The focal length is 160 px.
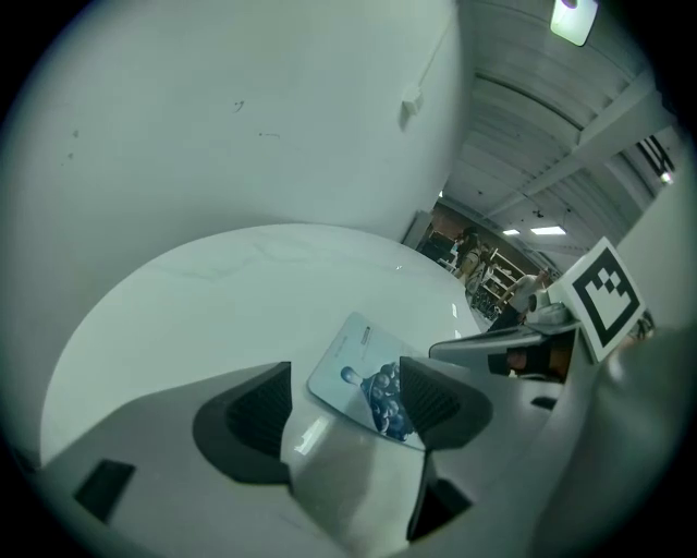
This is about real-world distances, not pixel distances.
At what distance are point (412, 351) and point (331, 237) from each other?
13.80 inches

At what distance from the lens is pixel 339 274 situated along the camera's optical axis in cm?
28.0

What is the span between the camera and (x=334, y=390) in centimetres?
11.4

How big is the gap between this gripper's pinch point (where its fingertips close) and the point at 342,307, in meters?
0.10

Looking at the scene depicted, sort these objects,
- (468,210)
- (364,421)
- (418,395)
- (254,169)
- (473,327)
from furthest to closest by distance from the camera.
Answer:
(468,210)
(473,327)
(254,169)
(364,421)
(418,395)

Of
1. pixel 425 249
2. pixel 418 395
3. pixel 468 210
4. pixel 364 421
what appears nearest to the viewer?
pixel 418 395

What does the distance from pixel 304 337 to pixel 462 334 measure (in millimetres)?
311

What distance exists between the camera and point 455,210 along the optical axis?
402.2cm

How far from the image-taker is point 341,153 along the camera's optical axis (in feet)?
1.28

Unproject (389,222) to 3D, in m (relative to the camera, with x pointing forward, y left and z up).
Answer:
(0.995, -0.273, 0.373)

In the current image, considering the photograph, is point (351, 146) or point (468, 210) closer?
point (351, 146)

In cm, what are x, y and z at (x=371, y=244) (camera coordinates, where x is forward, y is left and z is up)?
(56.4, -8.9, 12.9)

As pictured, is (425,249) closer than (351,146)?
No

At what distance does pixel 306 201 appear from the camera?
1.338ft

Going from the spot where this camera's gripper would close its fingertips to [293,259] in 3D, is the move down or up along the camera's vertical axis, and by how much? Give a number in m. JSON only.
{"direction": "up", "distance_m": 0.088}

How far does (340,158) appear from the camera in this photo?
0.40m

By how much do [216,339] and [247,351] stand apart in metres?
0.03

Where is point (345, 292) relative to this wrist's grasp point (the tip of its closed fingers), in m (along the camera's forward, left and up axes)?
(0.130, 0.009, 0.037)

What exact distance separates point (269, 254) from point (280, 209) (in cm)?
18.1

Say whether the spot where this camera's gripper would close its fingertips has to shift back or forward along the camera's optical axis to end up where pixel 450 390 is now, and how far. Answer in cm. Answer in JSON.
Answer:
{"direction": "back", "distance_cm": 6.2}

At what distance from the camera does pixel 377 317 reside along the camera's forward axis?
22.0 cm

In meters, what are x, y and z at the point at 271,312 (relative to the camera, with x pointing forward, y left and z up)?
(0.155, 0.075, -0.031)

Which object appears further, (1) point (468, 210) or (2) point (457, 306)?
(1) point (468, 210)

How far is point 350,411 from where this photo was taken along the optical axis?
10.3cm

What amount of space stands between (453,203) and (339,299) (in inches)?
212.58

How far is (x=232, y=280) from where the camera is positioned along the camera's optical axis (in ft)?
0.54

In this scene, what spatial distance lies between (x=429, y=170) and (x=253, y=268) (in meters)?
1.42
